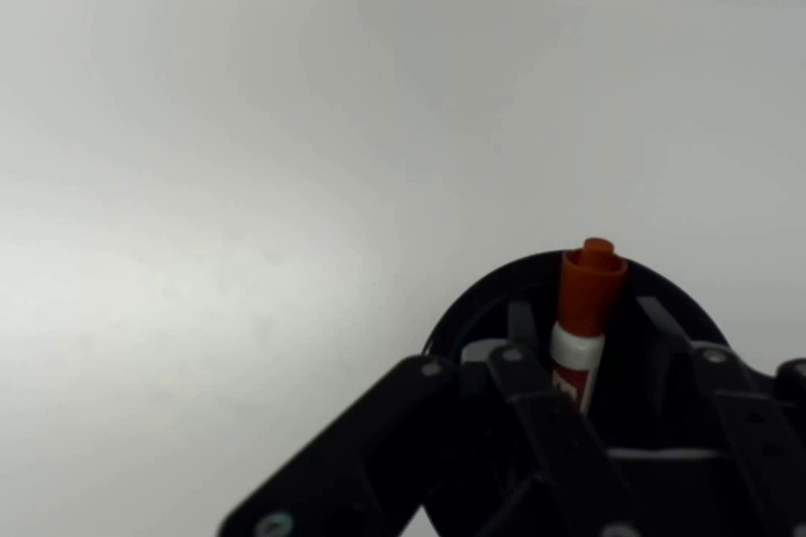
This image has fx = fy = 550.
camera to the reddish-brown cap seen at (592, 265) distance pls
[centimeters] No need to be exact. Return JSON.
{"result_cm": 16}
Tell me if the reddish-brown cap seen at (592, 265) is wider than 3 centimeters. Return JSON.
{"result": false}
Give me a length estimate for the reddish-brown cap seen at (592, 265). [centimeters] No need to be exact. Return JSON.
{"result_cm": 3}
